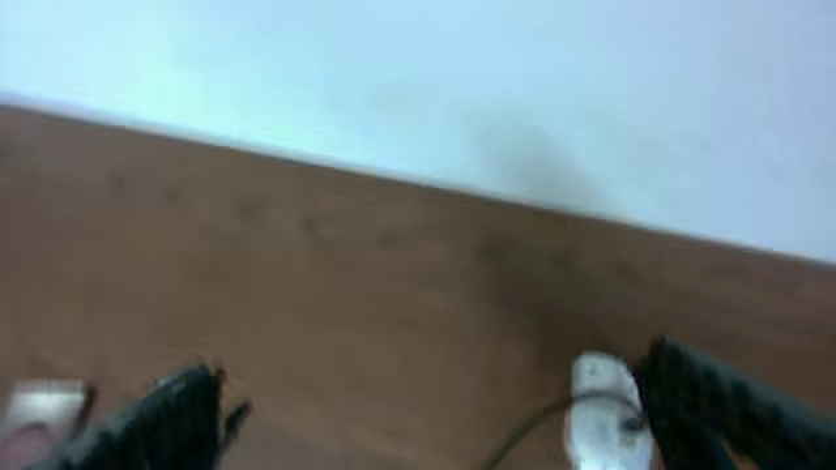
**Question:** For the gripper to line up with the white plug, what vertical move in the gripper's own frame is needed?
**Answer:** In the wrist camera image, the vertical offset of the white plug from the gripper's pointing line is 9.8 inches down.

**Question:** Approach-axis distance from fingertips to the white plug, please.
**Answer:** For the fingertips to be even with the white plug, the arm must advance 7.3 inches.

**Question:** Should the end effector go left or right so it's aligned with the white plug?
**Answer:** In the photo, the white plug is found to the right of the gripper.

